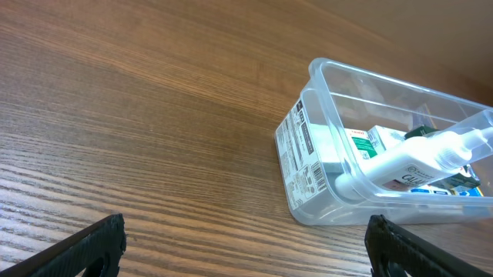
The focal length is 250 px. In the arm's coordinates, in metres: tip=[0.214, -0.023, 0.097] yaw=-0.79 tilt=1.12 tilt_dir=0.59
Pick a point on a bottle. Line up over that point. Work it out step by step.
Bottle: pixel (427, 158)
Going straight down, the gripper lands at: (188, 269)
Error right in the picture ≈ 0.153 m
Error up in the picture ≈ 0.072 m
Picture right, in the arm's axes = (cos(yaw), sin(yaw)) = (cos(-0.79), sin(-0.79)) = (0.704, -0.710)
Picture up, in the arm's axes = (-sin(yaw), cos(yaw)) = (0.710, 0.704)
Move = error right × picture right + error up × picture up = 0.153 × (0.704, -0.710) + 0.072 × (0.710, 0.704) = (0.159, -0.058) m
Goal = tip + move = (0.214, -0.023) + (0.159, -0.058) = (0.373, -0.081) m
Length of the move = √(0.159² + (-0.058)²) = 0.169 m
Already lined up (within 0.02 m)? 0.169 ≥ 0.02, so no
